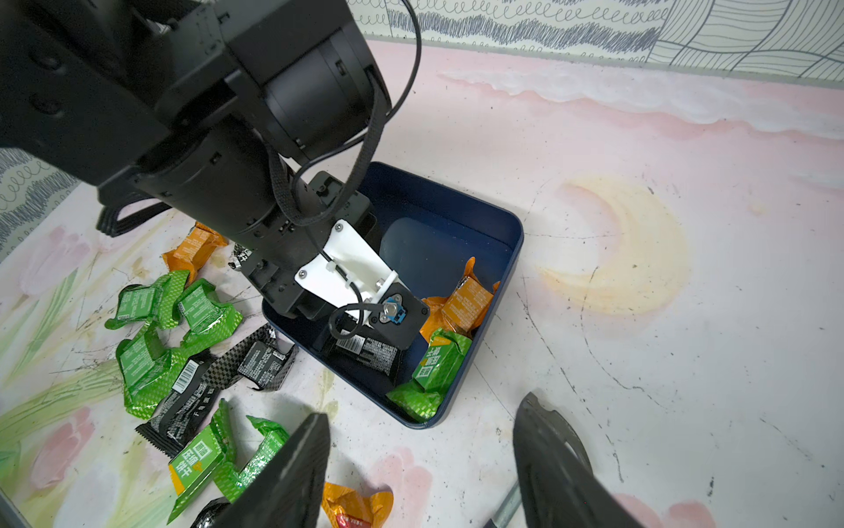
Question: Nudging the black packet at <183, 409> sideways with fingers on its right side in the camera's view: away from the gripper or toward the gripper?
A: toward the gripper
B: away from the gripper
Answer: B

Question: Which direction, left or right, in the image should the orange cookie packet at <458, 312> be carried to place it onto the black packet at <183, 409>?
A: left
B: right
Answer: A

